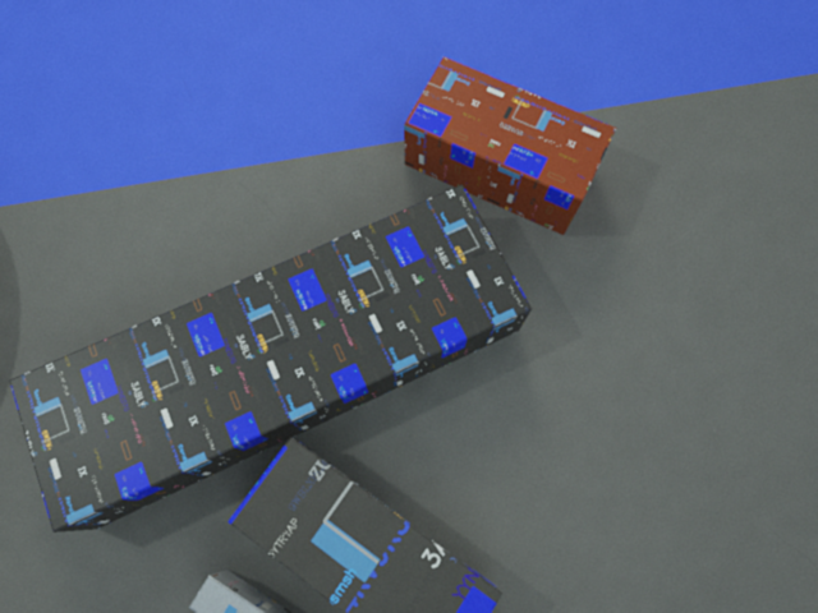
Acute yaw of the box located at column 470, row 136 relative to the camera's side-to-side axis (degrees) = 27
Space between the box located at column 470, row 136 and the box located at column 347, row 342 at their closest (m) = 0.017
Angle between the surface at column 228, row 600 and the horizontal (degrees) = 1
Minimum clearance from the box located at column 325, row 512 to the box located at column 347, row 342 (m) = 0.006
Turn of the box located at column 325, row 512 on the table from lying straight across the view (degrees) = 35
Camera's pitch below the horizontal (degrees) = 73
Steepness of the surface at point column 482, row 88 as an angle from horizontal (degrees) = 0
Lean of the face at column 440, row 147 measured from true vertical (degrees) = 1
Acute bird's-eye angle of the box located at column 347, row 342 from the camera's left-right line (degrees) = 25
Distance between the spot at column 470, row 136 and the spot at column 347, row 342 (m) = 0.125
